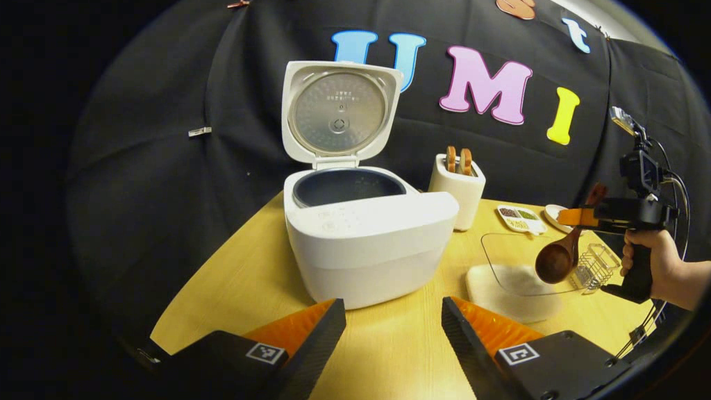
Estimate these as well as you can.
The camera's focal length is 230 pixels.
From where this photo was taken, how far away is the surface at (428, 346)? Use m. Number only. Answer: 0.240
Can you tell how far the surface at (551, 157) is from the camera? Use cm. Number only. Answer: 64.4
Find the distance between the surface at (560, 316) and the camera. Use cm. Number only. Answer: 22.2
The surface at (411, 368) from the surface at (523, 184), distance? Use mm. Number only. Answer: 877
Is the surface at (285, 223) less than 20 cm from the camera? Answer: nope
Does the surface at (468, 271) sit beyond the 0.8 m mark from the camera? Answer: nope
